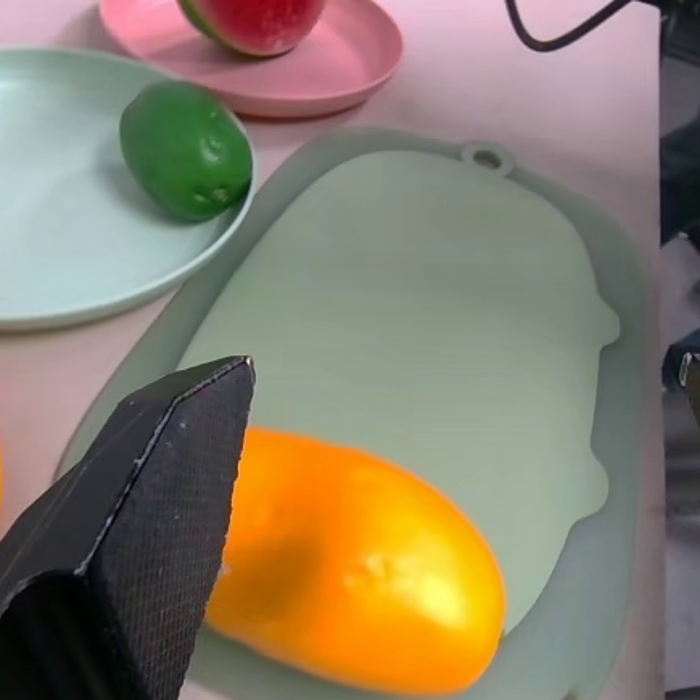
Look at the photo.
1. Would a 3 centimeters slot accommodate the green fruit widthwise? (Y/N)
N
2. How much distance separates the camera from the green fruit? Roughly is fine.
approx. 26 centimeters
